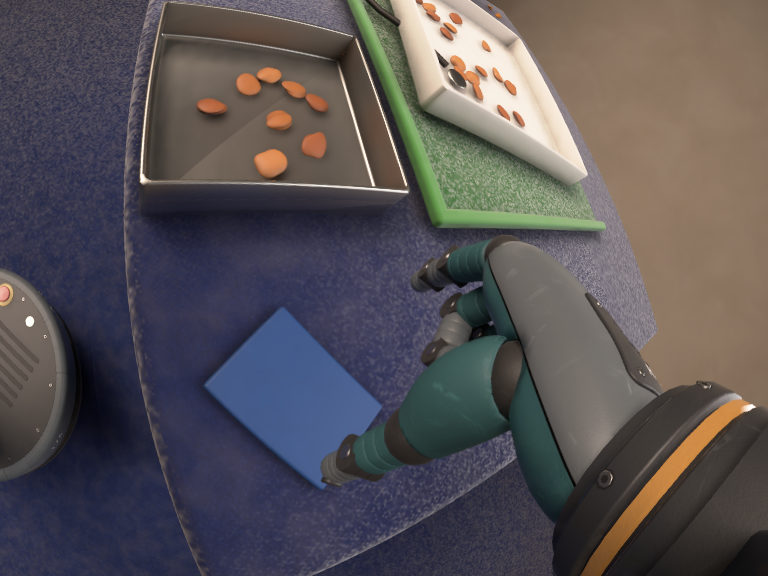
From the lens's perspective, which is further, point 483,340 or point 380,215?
point 380,215

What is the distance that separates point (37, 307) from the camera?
20.80 inches

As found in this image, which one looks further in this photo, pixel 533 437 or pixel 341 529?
pixel 341 529

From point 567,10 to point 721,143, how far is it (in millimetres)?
1230

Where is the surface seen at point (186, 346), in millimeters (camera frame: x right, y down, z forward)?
(-143, 42, 245)

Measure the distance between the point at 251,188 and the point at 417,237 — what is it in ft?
0.651

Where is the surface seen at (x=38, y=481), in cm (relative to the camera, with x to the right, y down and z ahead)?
(-83.6, 46.8, 54.4)

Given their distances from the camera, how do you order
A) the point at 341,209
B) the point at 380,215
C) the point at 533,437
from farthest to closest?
the point at 380,215
the point at 341,209
the point at 533,437

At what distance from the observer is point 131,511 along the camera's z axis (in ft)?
2.168

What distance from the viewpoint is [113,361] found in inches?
30.04

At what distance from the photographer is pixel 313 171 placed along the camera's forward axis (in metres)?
0.353

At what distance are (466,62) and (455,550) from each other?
145.7 cm

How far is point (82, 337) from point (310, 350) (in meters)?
0.835

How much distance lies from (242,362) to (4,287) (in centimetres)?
70.5

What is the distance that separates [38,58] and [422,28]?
1437 mm

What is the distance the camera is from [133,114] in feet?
0.883

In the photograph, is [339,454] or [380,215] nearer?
[339,454]

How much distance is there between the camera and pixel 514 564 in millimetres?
1224

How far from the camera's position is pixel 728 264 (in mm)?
1268

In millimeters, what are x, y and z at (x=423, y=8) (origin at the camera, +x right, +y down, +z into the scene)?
(76, -539, 583)

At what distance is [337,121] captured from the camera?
1.290 feet

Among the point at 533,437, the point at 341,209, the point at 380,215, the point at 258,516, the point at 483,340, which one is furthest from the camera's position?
the point at 380,215

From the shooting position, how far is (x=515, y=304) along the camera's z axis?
103 mm
